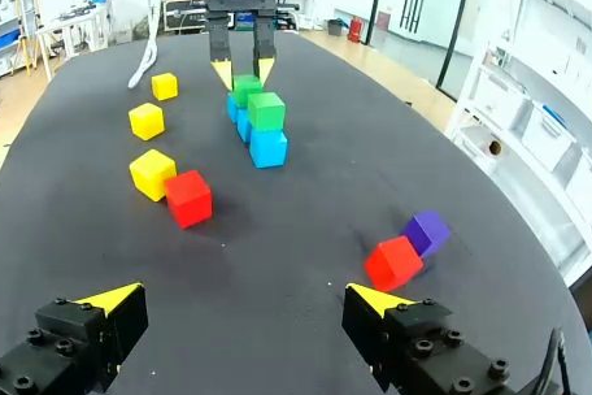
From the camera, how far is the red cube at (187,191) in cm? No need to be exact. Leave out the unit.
21
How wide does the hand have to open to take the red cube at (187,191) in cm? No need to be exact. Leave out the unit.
3
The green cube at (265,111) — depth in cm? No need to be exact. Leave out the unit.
25
